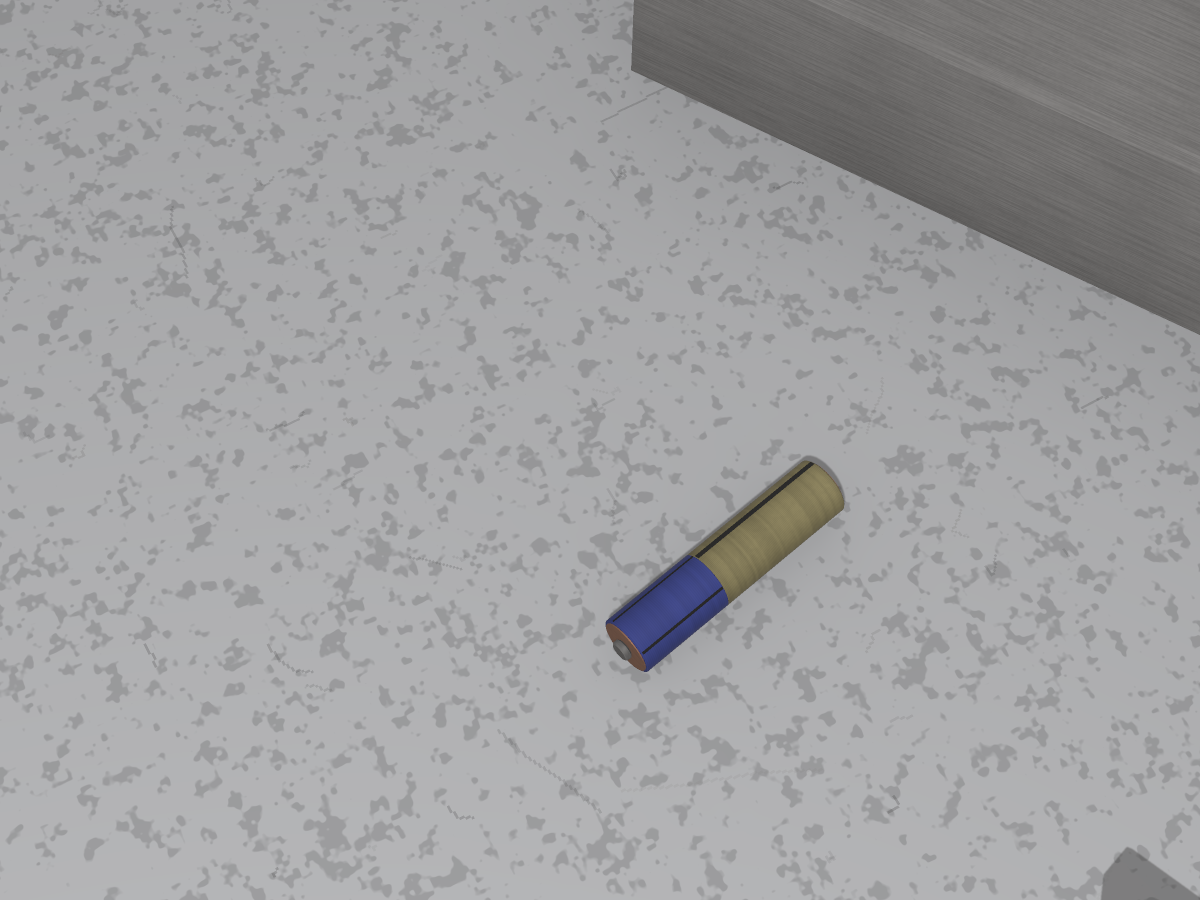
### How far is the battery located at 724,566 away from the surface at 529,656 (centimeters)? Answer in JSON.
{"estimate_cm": 3.5}

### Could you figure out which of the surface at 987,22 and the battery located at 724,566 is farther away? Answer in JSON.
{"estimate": "surface at 987,22"}

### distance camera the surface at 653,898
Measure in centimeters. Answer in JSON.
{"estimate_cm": 30.4}

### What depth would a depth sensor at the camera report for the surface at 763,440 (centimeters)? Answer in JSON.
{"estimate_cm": 33.8}

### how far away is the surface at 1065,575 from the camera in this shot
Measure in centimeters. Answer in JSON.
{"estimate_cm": 32.8}

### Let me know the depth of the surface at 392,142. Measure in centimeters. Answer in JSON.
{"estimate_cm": 36.5}

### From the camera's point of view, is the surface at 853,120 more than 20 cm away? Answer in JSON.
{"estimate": true}

